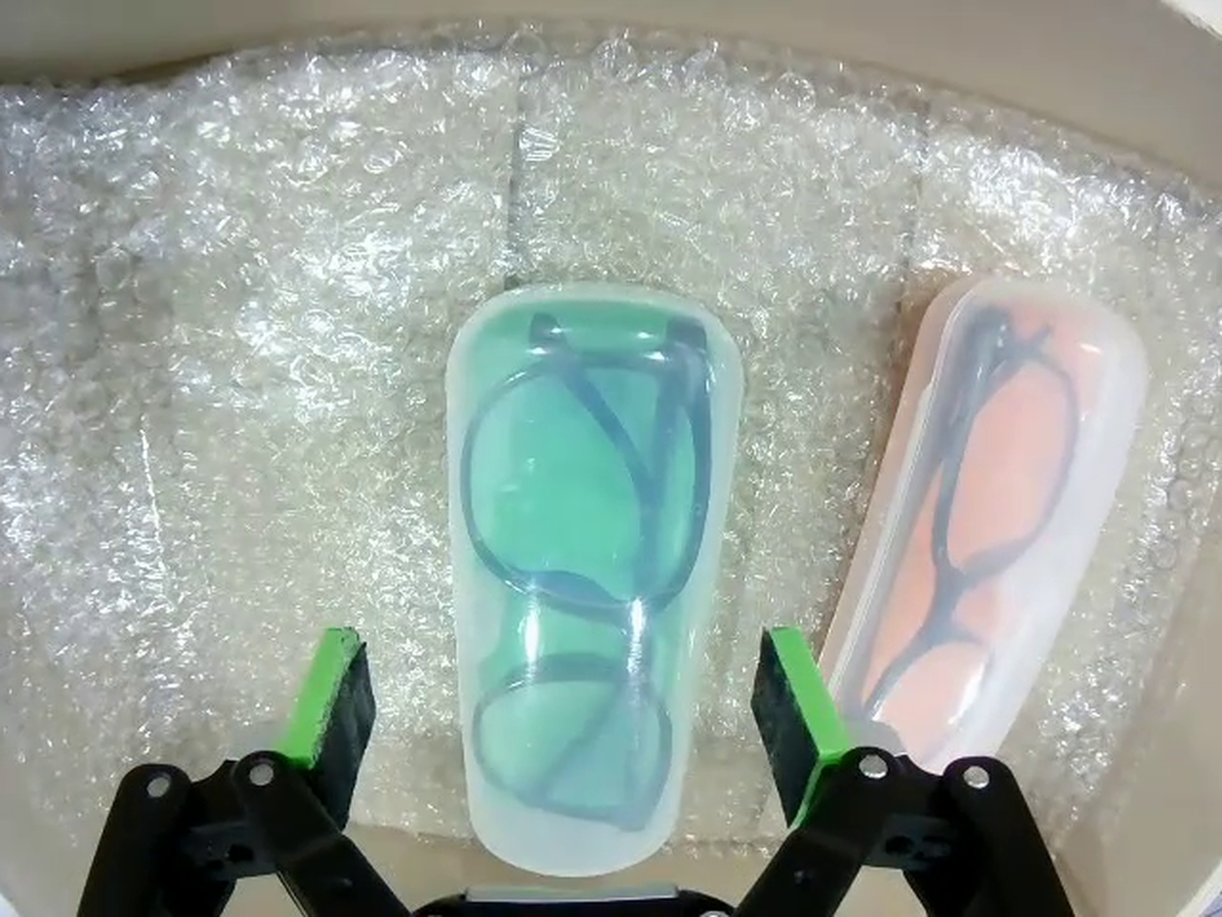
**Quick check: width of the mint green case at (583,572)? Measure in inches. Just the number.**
2.5

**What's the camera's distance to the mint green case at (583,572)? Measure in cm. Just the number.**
14.8

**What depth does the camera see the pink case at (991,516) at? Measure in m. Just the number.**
0.152

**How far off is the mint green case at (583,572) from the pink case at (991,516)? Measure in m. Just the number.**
0.100

